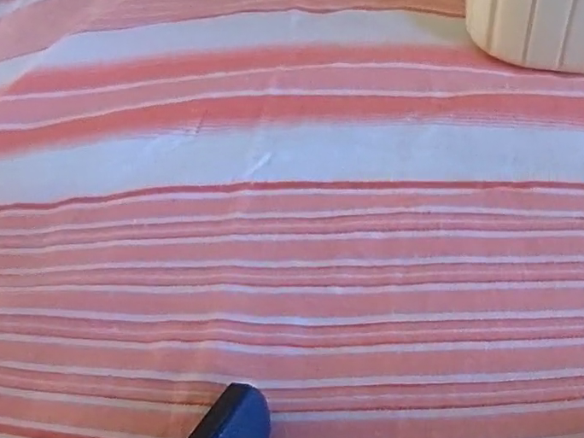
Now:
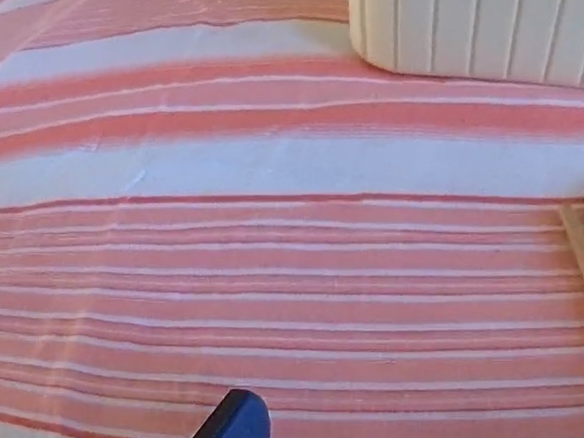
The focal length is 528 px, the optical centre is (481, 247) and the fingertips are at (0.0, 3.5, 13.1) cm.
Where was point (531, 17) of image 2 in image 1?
out of view
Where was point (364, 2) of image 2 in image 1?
out of view
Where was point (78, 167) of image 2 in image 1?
[178, 151]
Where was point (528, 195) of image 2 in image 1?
out of view
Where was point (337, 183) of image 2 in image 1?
[501, 170]
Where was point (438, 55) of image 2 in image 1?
[568, 51]
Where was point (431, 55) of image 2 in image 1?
[561, 50]
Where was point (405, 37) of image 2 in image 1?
[538, 30]
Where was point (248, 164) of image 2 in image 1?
[397, 149]
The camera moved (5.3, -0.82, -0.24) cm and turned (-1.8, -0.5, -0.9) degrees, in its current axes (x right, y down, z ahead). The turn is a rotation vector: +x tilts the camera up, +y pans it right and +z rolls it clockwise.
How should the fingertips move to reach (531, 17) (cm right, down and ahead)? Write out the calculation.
Same point in image 1: out of view, so can't triangulate
Estimated depth ≈ 17.7 cm
Right of the camera ≈ 1.8 cm
Down from the camera ≈ -8.3 cm
Offset = (right, down, depth) − fingertips = (1.8, -8.3, 17.7) − (0.0, 3.5, 13.1) = (1.8, -11.8, 4.6) cm
If I closed now, would that point be between the fingertips? no
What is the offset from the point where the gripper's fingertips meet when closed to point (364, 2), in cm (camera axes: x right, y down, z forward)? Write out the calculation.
Same point in image 1: out of view, so can't triangulate
Estimated depth ≈ 17.9 cm
Right of the camera ≈ -4.4 cm
Down from the camera ≈ -9.1 cm
Offset = (right, down, depth) − fingertips = (-4.4, -9.1, 17.9) − (0.0, 3.5, 13.1) = (-4.4, -12.6, 4.8) cm
If I closed now, would that point be between the fingertips? no
